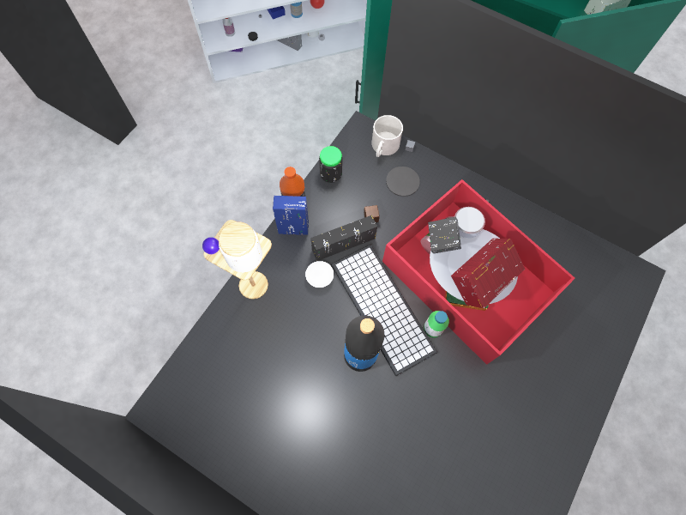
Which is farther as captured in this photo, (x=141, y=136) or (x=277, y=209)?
(x=141, y=136)

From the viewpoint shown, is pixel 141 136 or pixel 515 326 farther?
pixel 141 136

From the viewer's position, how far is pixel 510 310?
1.426m

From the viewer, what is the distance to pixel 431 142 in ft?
6.323

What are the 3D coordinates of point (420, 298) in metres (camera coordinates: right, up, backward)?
(0.216, -0.114, -1.431)

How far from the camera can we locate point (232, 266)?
1150 mm

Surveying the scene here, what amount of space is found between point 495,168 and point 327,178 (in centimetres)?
67.3

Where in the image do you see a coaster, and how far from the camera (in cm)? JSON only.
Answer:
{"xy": [402, 181], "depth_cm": 157.5}

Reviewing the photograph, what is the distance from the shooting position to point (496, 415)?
4.337 feet

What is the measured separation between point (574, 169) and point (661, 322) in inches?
43.67

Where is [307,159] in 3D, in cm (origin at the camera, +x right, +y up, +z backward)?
(-18.0, 49.6, -259.0)

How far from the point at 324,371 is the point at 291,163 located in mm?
1460

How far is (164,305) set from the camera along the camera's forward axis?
2287 millimetres

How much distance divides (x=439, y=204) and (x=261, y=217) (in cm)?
121.6

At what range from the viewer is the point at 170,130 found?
2641mm

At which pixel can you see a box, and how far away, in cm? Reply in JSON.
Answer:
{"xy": [488, 272], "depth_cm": 127.7}

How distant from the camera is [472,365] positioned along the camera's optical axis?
1369 millimetres

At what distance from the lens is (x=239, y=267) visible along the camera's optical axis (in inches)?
45.04

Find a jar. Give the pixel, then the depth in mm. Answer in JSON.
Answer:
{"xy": [240, 246], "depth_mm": 1092}

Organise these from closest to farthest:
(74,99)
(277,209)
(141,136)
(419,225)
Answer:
(277,209) → (419,225) → (74,99) → (141,136)
